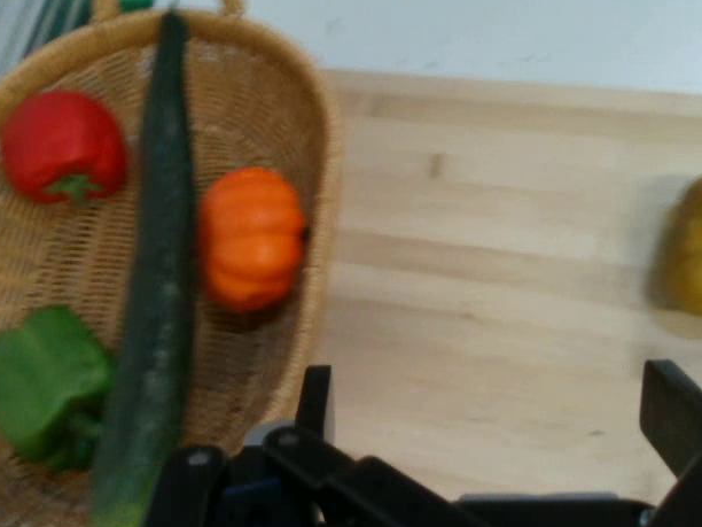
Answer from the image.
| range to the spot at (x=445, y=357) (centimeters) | 42 |
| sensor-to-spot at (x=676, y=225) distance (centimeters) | 40 |
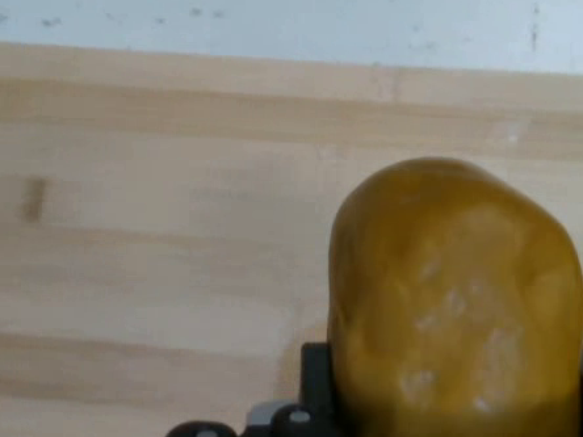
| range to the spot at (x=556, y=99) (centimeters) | 34 |
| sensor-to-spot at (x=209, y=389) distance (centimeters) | 30 |
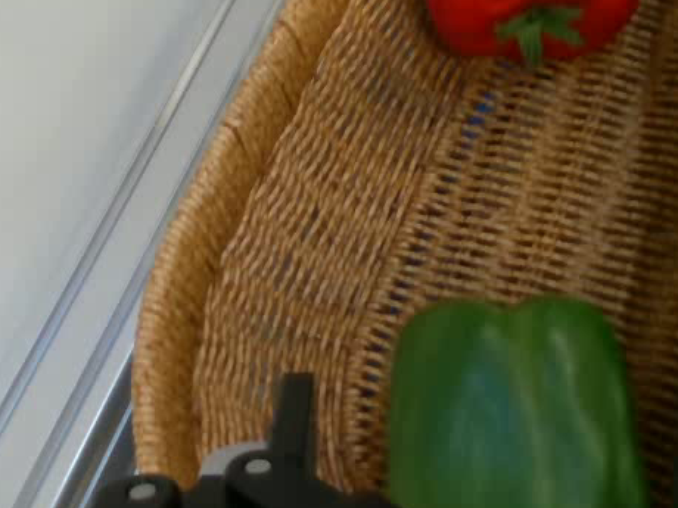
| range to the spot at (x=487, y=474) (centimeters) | 22 |
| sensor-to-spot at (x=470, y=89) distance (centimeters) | 35 |
